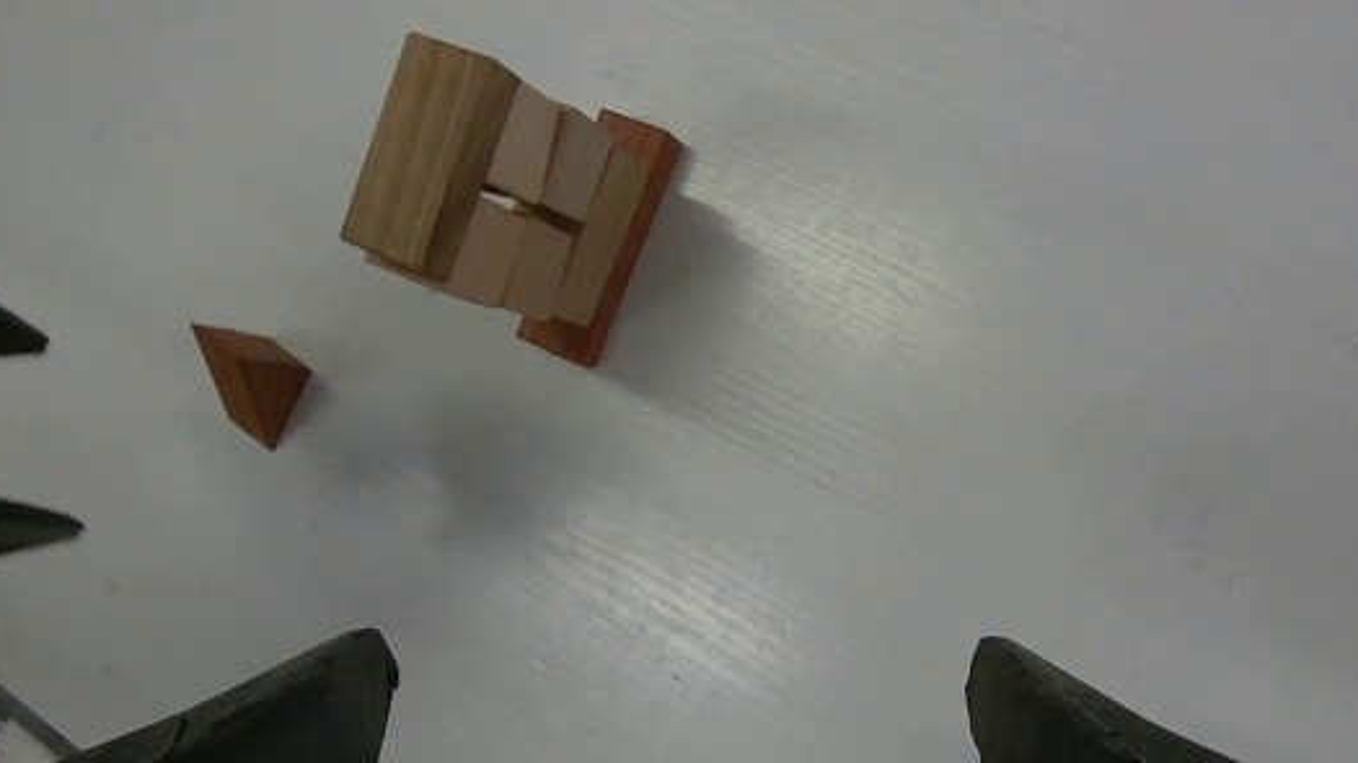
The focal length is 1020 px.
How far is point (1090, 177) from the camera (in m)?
0.33
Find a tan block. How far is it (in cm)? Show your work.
Position in the image: (601, 239)
Opposite edges: (568, 321), (635, 155)
Apparent span = √((635 − 568)² + (321 − 155)²) = 179 px
Actual span ≈ 6.1 cm
Distance from the camera = focal length × actual span / apparent span = 1020 × 6.1 / 179 = 34.8 cm
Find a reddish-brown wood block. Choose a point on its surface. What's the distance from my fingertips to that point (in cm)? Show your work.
Where the fingertips would meet: at (675, 656), depth ≈ 14.9 cm
Reddish-brown wood block: at (257, 373), depth ≈ 42.2 cm
Ahead = object depth − fingertip depth = 42.2 − 14.9 = 27.3 cm
Right of the fingertips ≈ -18.4 cm
Down from the fingertips ≈ -8.4 cm
Distance = √(ahead² + right² + down²) = √(27.3² + (-18.4)² + (-8.4)²) = 34.0 cm
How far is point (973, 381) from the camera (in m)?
0.34
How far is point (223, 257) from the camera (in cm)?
45.1
